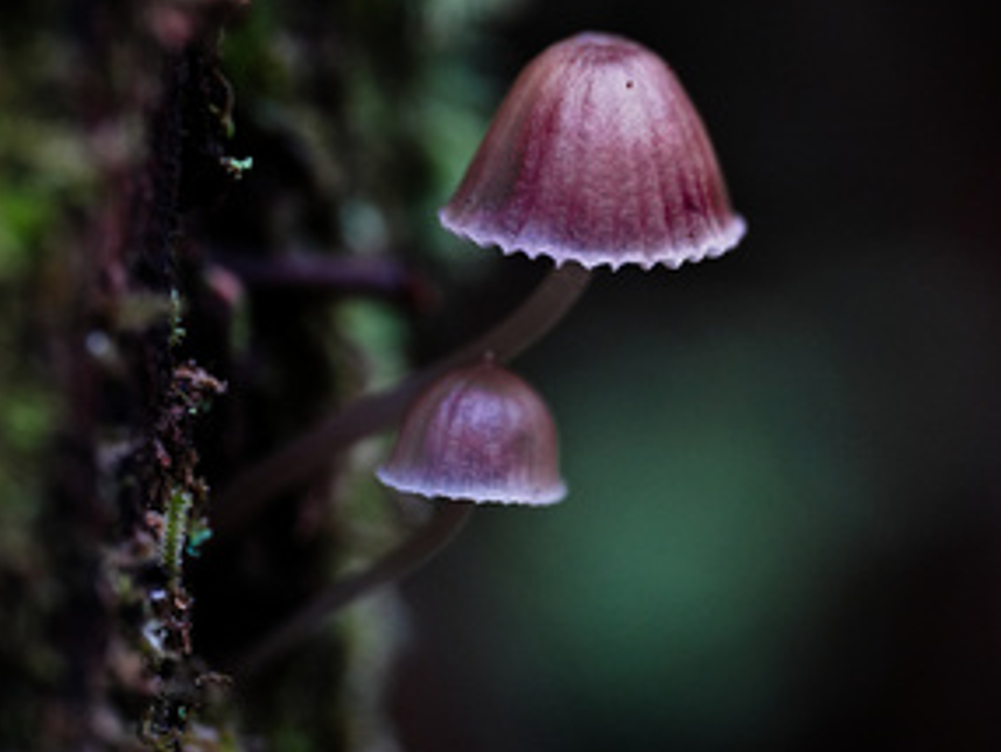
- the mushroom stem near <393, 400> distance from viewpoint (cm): 11
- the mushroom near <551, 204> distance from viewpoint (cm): 10
